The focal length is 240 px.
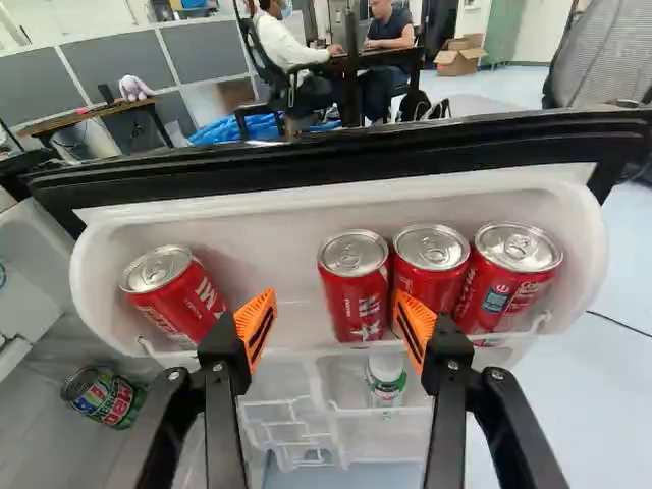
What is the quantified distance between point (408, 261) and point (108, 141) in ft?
11.150

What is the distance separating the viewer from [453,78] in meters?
4.732

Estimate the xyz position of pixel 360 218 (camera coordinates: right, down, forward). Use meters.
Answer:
(0.020, -0.028, 0.198)

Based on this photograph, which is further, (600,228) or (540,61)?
(540,61)

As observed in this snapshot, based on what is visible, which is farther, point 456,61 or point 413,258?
point 456,61

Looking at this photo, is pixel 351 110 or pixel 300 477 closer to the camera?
pixel 300 477

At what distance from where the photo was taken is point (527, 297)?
17.0 centimetres

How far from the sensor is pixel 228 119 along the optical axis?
3.024 metres

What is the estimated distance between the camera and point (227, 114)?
120.57 inches

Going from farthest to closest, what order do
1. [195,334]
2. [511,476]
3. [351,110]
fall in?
[351,110], [195,334], [511,476]

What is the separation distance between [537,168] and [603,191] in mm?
63

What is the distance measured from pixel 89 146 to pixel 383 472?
11.489ft

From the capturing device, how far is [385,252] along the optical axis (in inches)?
7.18

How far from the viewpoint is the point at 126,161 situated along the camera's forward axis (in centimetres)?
17.9

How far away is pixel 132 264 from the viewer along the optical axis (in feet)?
0.655

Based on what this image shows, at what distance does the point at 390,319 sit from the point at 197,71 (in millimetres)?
3596

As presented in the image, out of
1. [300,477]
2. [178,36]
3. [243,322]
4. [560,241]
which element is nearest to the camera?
[243,322]

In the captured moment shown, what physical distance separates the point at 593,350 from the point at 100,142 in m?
3.848

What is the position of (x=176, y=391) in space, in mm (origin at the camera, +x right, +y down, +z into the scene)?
(-70, 61, 107)

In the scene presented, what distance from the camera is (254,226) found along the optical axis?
20.7 cm

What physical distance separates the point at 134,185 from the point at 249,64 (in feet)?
12.331

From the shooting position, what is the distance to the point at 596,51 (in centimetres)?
75.7

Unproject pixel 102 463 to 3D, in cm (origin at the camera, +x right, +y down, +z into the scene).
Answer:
(-40.6, 36.5, 40.3)
